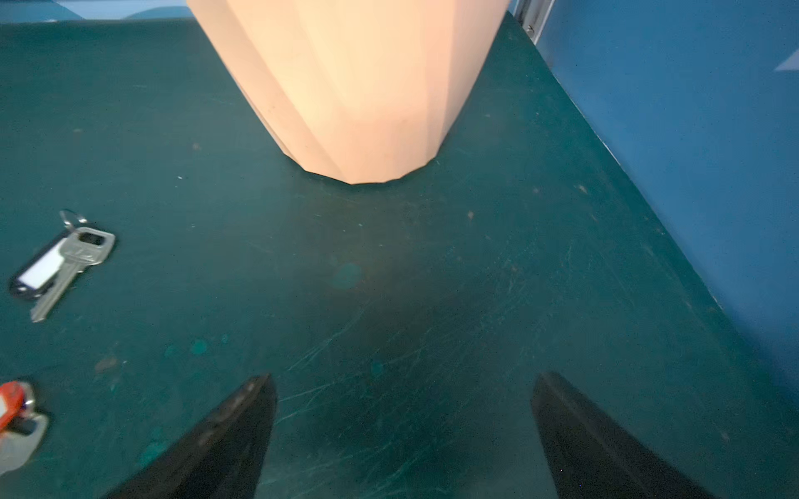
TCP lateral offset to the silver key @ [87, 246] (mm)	204 to the left
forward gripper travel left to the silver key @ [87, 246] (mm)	94
